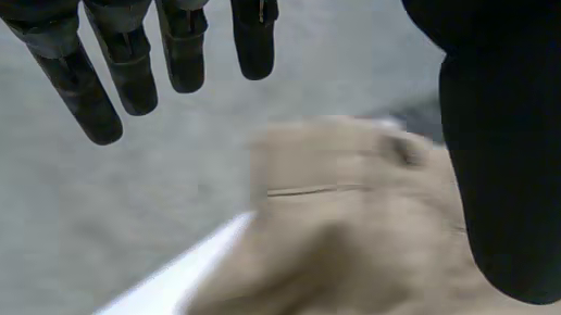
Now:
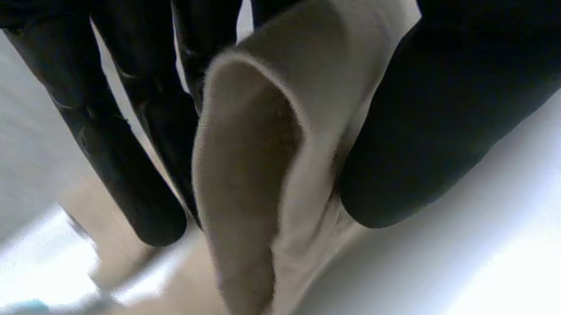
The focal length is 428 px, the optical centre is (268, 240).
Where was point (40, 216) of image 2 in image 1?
out of view
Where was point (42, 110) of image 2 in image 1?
out of view
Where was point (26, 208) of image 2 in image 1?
out of view
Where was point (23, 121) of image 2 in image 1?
out of view
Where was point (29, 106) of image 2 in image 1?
out of view
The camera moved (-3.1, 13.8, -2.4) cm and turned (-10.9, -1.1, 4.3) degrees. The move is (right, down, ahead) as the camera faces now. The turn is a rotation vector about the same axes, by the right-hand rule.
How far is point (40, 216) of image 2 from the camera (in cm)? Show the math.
In image 1: out of view, so can't triangulate
Depth ≈ 59.0 cm
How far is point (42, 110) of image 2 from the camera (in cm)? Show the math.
In image 1: out of view, so can't triangulate
Depth ≈ 56.2 cm
